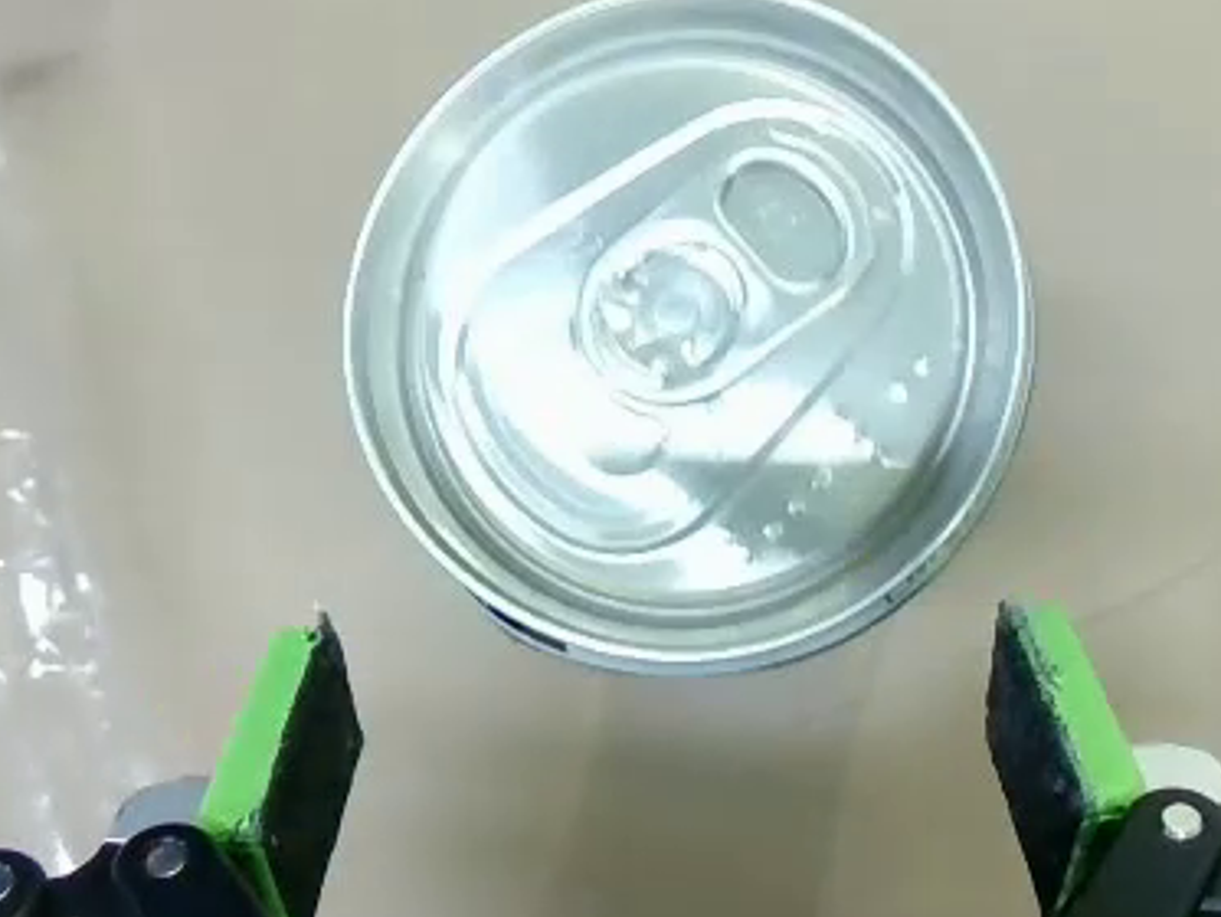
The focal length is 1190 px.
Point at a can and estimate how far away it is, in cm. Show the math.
Location: (689, 319)
Opposite edges: (451, 88), (935, 572)
Apparent span = √((935 − 451)² + (572 − 88)²) = 684 px
Actual span ≈ 5.5 cm
Depth = focal length × actual span ÷ apparent span = 1190 × 5.5 ÷ 684 = 9.6 cm
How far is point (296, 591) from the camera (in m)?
0.22
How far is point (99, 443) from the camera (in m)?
0.24
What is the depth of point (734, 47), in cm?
9.5
